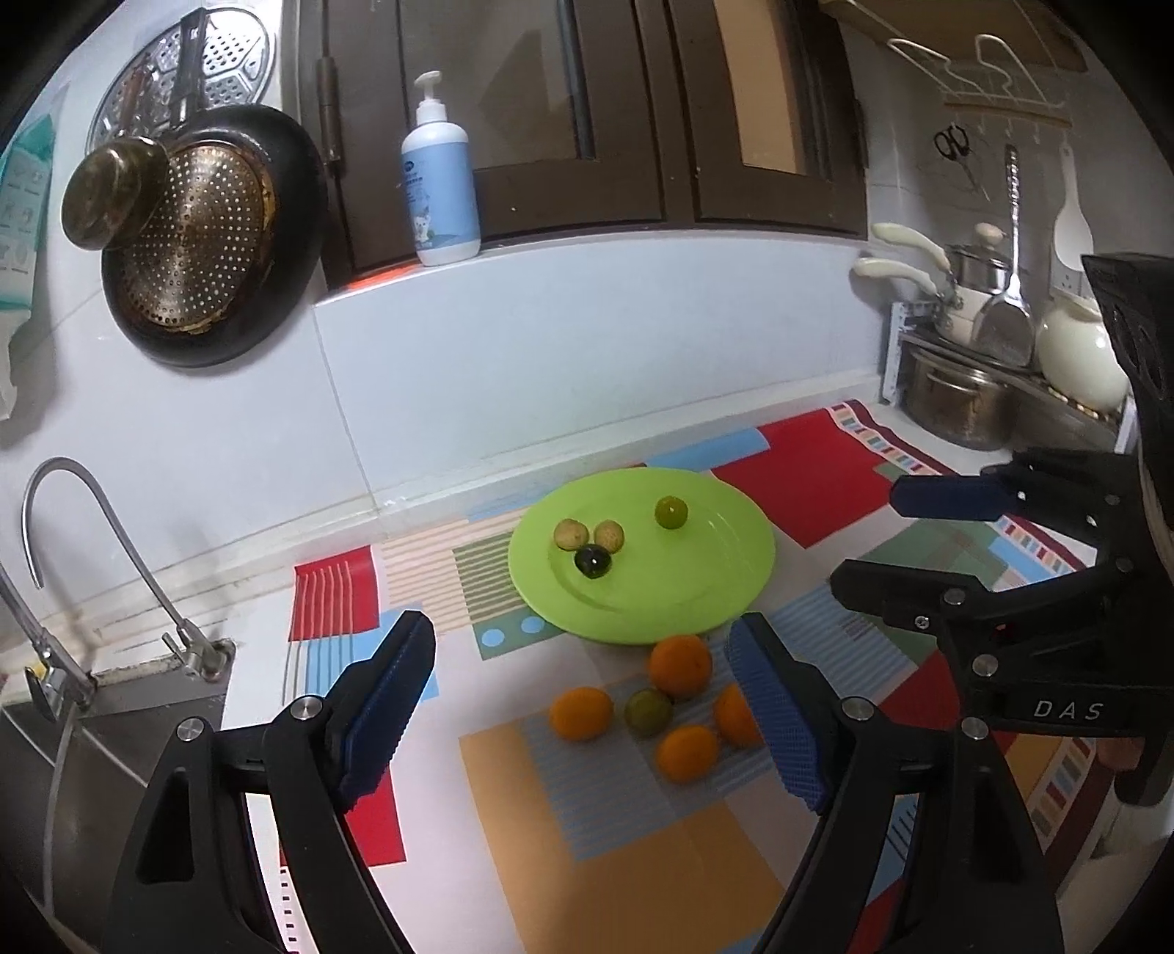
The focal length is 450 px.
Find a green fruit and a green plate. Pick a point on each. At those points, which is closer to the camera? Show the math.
Green fruit: pixel (649, 712), depth ≈ 23.4 cm
Green plate: pixel (697, 594), depth ≈ 32.5 cm
Compare the depths: 23.4 < 32.5
Answer: green fruit
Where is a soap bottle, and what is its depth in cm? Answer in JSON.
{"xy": [440, 183], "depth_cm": 29.5}
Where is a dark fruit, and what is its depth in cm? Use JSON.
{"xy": [593, 561], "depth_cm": 34.5}
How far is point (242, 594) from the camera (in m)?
0.37
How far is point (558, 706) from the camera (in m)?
0.24
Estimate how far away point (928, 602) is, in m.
0.10
